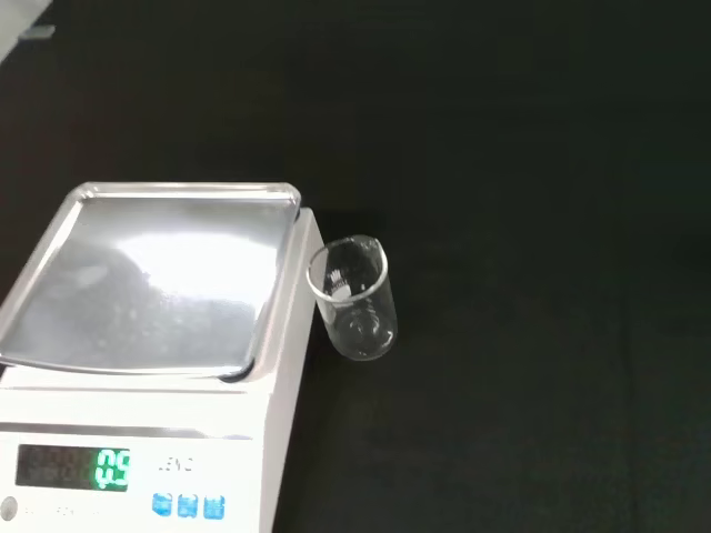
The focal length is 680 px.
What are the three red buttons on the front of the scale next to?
The buttons are blue, next to the display.
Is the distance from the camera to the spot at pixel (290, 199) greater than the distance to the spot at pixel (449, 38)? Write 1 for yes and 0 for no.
0
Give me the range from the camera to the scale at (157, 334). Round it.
43 centimeters
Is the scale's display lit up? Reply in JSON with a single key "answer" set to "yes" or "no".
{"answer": "yes"}
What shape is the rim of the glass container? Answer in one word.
Round
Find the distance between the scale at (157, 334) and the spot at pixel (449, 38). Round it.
45 centimeters
